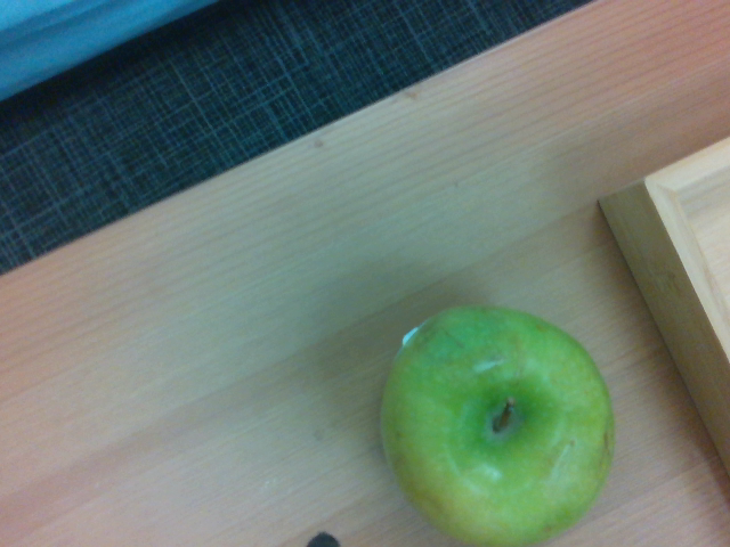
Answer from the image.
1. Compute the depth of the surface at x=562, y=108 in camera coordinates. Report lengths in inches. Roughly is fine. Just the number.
10
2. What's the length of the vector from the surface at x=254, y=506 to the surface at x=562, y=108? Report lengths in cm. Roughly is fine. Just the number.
17
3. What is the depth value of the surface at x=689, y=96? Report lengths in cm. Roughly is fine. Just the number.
25
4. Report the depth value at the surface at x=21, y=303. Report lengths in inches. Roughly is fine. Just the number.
9
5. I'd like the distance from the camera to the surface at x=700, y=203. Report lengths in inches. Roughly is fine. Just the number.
10
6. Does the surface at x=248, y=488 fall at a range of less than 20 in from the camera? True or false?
true
